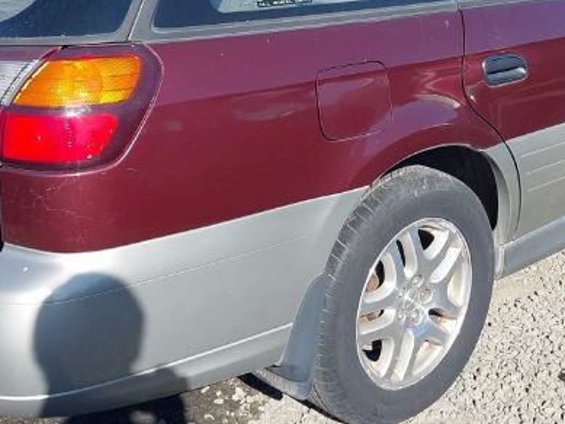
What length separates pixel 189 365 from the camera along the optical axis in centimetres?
248

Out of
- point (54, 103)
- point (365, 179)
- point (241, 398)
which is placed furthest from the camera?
point (241, 398)

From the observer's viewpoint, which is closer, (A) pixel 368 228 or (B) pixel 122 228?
(B) pixel 122 228

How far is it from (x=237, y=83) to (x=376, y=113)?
18.5 inches

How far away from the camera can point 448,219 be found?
9.71 feet

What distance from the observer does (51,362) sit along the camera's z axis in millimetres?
2288

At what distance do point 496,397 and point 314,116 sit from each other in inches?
49.9

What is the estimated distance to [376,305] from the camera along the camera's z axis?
2.89 meters

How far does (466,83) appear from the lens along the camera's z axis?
2861mm

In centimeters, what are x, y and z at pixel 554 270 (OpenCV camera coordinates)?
(113, 24, 404)

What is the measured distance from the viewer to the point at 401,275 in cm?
293

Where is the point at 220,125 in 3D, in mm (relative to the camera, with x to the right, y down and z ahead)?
(-149, -207, 2321)

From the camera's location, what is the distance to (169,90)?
88.2 inches

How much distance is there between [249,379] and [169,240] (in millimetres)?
1106

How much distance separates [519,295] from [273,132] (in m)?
1.80

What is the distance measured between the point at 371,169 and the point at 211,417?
100cm

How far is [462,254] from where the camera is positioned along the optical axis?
3.07 m

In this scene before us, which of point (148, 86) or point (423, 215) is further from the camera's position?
point (423, 215)

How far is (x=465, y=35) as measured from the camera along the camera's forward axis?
113 inches

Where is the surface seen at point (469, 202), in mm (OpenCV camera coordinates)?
(583, -30, 3008)

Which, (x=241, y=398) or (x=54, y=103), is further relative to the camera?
(x=241, y=398)

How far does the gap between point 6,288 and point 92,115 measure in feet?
1.46

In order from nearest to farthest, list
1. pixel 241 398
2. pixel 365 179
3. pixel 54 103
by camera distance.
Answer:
pixel 54 103
pixel 365 179
pixel 241 398
